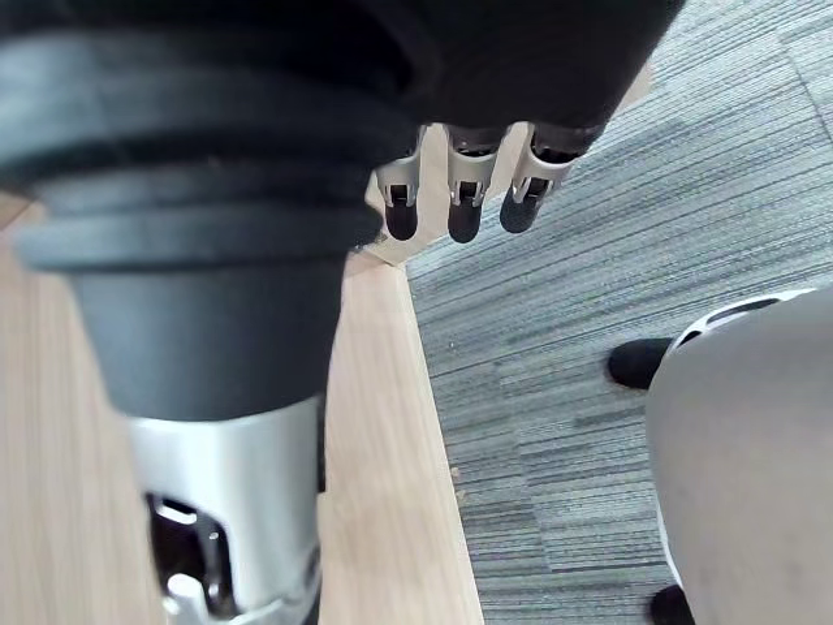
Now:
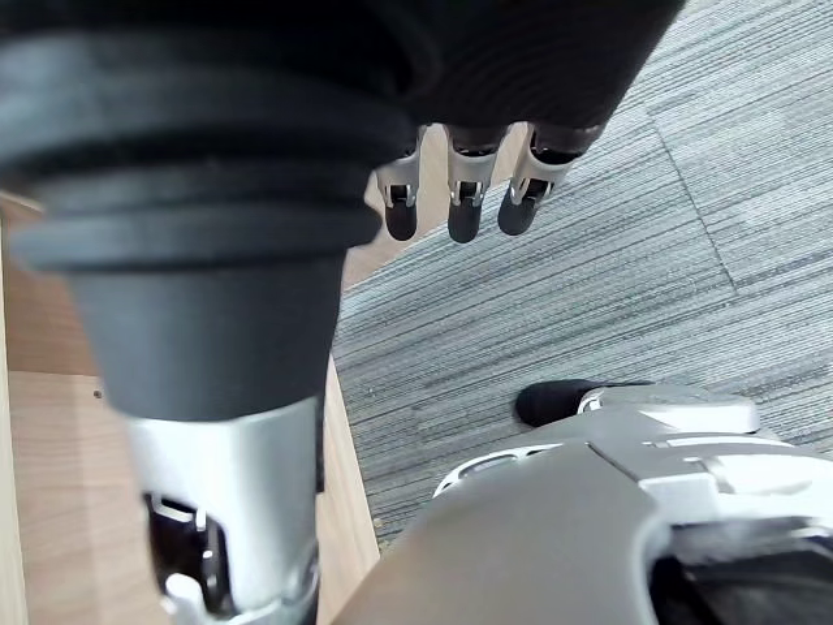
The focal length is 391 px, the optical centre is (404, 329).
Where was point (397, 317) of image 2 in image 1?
[481, 271]
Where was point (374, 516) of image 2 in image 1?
[452, 465]
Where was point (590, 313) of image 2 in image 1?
[701, 266]
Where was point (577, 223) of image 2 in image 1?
[691, 166]
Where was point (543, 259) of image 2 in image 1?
[648, 207]
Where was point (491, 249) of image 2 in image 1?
[588, 197]
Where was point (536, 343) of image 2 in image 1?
[635, 298]
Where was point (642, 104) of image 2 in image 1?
[774, 31]
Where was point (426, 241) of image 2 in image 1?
hidden
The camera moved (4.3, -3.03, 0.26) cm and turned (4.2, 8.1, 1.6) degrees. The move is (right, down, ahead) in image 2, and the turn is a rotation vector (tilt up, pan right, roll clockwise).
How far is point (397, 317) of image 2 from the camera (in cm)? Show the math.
Same point in image 1: (481, 271)
Lens distortion: small
Without the rotation = (481, 271) rotated by (-4.2, -8.1, -1.6) degrees = (423, 300)
Shift in x = 423 - 397 = 26 px
Pixels from centre = 423 - 404 = 19 px
Depth = (focal length · move right - pixels from centre · move ahead) / shift = (391 · 4.3 - 19 · 0.26) / 26 = (1681.3 - 4.94) / 26 = 1676.36 / 26 = 64.5 cm
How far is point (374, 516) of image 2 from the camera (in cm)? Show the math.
Same point in image 1: (452, 465)
Lens distortion: small
Without the rotation = (452, 465) rotated by (-4.2, -8.1, -1.6) degrees = (401, 496)
Shift in x = 401 - 374 = 27 px
Pixels from centre = 401 - 404 = -3 px
Depth = (focal length · move right - pixels from centre · move ahead) / shift = (391 · 4.3 - (-3) · 0.26) / 27 = (1681.3 - (-0.78)) / 27 = 1682.08 / 27 = 62.3 cm
